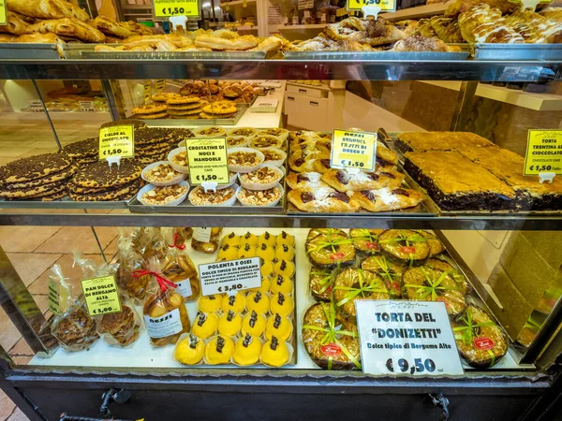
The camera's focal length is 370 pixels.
Along the camera's viewing axis, the price tag on stand at [406, 339] is 27.6 in out.
Relative to the camera, the folded pastry at [361, 180] sits at a depth of 28.2 in.
From where the picture was taken, the plastic bag wrapping at [112, 321] is about 30.2 in away.
distance from the plastic bag wrapping at [112, 321] to the price tag on stand at [406, 339] is roughly 23.0 in
